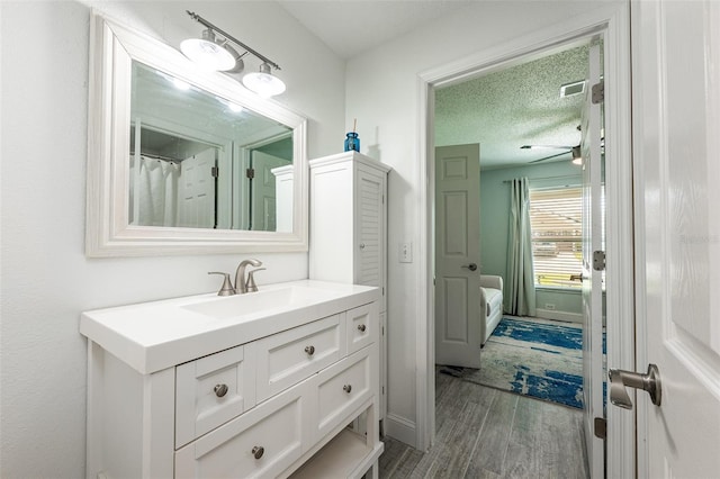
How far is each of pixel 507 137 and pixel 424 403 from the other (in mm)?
3286

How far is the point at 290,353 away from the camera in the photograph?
0.93 meters

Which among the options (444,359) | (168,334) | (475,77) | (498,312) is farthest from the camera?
(498,312)

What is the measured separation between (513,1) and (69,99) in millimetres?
1952

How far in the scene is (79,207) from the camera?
0.93m

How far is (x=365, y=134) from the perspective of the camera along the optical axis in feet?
6.37

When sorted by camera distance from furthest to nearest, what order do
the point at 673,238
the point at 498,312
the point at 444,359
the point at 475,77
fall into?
1. the point at 498,312
2. the point at 444,359
3. the point at 475,77
4. the point at 673,238

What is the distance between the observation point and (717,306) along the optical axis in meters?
0.27

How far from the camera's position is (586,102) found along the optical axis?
1460 millimetres

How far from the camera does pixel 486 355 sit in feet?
9.89

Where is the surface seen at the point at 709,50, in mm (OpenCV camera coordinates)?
(347, -188, 281)

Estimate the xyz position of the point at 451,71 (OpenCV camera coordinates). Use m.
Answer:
(0.52, -0.96, 1.62)

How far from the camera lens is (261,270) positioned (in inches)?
57.7

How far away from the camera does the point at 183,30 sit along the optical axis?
1.18m

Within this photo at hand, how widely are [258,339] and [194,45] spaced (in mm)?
1175

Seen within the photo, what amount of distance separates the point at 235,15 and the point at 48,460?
1.87 m

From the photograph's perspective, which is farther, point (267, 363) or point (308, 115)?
point (308, 115)

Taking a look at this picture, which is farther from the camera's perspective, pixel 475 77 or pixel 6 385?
pixel 475 77

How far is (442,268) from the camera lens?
2.83m

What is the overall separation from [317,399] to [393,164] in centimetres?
138

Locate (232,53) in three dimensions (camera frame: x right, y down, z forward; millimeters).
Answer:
(-566, -826, 1255)

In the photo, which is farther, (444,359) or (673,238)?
(444,359)

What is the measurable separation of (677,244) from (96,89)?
151 cm
